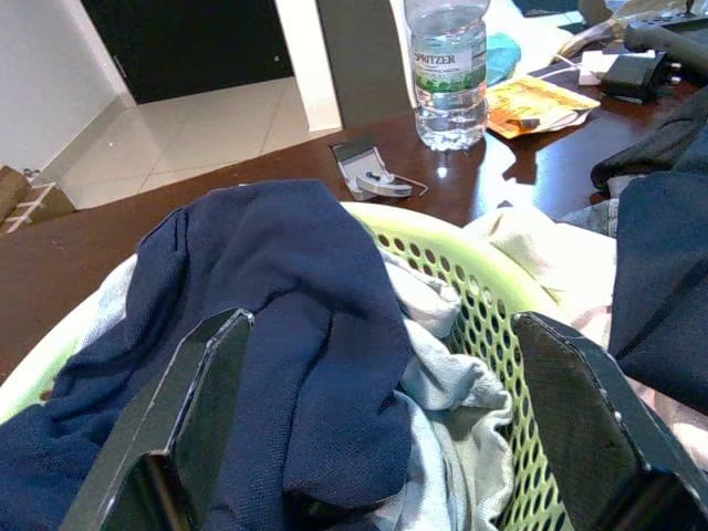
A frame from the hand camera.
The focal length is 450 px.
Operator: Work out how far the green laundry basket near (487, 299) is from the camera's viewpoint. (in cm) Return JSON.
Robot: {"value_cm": 23.5}
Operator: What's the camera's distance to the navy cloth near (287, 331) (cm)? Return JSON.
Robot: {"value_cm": 22.1}
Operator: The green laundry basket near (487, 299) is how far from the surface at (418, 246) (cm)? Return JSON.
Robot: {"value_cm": 5.7}
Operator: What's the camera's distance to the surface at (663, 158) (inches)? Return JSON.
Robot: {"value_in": 13.9}
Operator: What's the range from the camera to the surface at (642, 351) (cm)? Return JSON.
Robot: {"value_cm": 17.5}
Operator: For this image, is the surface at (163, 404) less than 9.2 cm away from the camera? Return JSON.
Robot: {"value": true}
